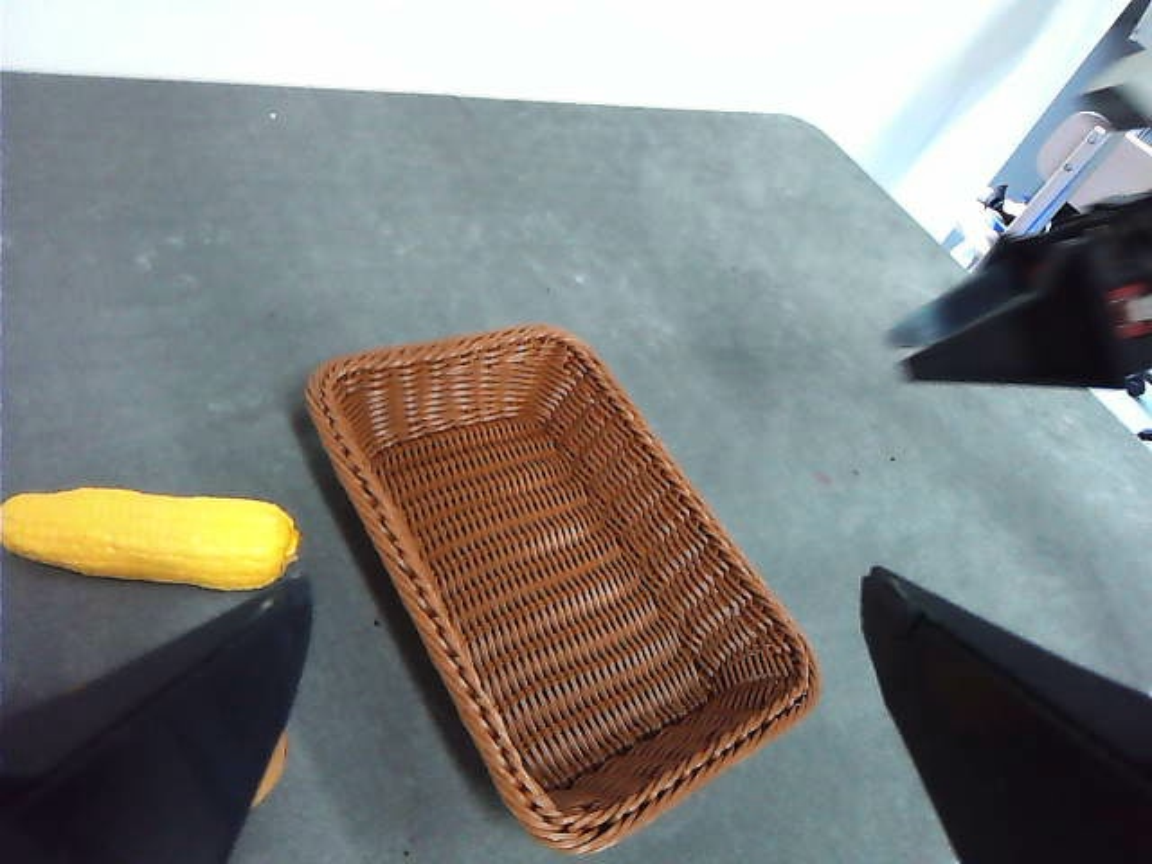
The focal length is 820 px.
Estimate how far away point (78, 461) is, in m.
0.445
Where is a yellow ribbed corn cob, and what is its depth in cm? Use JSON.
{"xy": [229, 544], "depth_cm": 40.4}
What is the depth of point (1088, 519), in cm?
75.7
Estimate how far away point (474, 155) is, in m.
0.791
